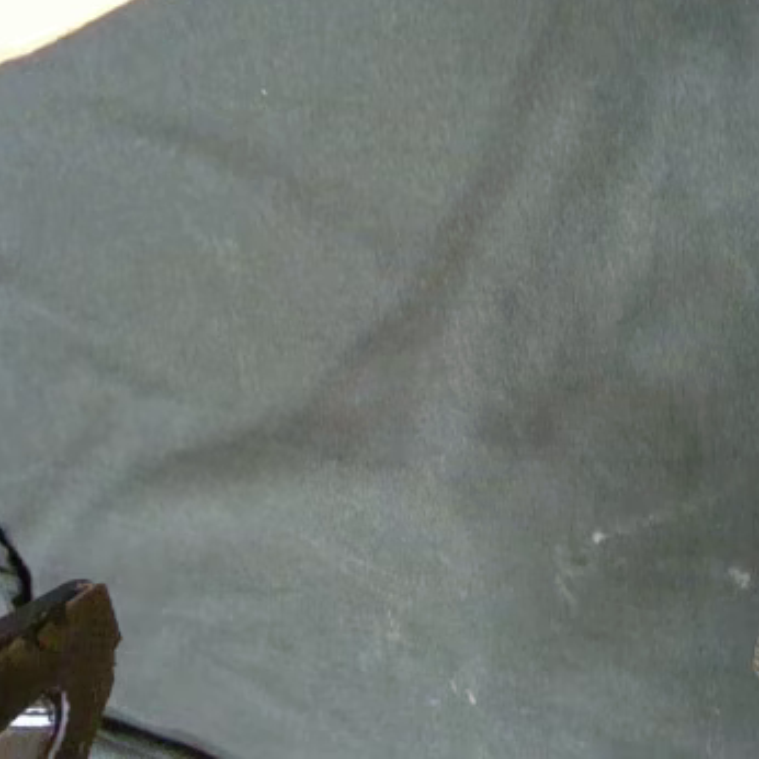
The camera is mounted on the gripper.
How far does the camera sit from the garment at (367, 299)?

Approx. 20.7 centimeters

Tell me the sideways offset of the garment at (367, 299) relative to the end effector.

Left 2.1 centimeters

